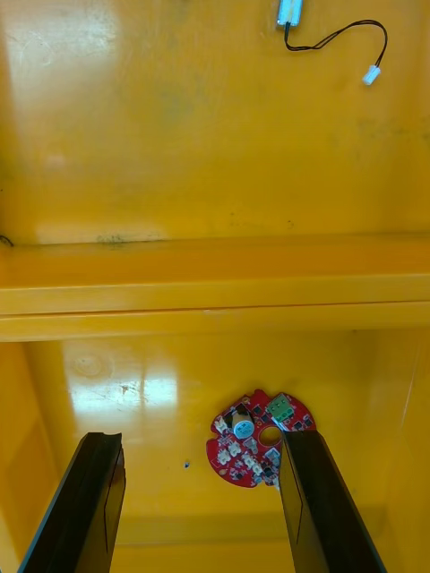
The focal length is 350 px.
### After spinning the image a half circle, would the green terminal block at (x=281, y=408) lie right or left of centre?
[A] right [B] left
[B] left

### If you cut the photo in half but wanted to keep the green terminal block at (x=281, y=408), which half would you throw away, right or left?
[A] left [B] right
[A] left

